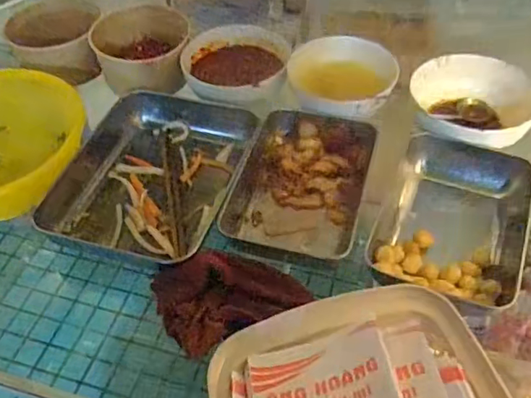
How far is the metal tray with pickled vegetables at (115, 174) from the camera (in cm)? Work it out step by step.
Endpoints: (34, 225), (257, 118)
Real size ~ 31.1 cm
Apparent size = sqrt((257 - 34)**2 + (225 - 118)**2) = 247 px
Focal length ~ 540 px
Depth = focal length * real size / apparent size = 540 * 31.1 / 247 = 68.0 cm
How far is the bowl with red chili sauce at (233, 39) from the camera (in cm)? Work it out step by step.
Endpoints: (179, 61), (287, 61)
Real size ~ 15.6 cm
Apparent size = 287 - 179 = 108 px
Depth = focal length * real size / apparent size = 540 * 15.6 / 108 = 78.0 cm
